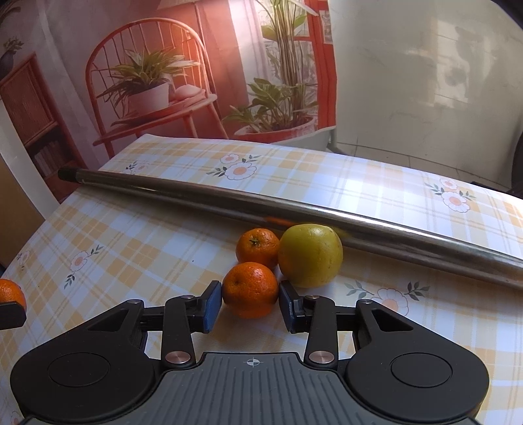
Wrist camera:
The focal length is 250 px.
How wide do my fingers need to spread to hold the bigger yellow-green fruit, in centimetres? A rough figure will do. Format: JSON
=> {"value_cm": 4}
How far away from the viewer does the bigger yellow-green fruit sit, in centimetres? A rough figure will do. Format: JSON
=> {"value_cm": 15}
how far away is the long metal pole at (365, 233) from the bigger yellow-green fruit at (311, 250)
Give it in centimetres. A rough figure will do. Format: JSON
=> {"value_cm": 6}
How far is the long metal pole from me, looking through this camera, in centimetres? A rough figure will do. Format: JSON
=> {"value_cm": 17}
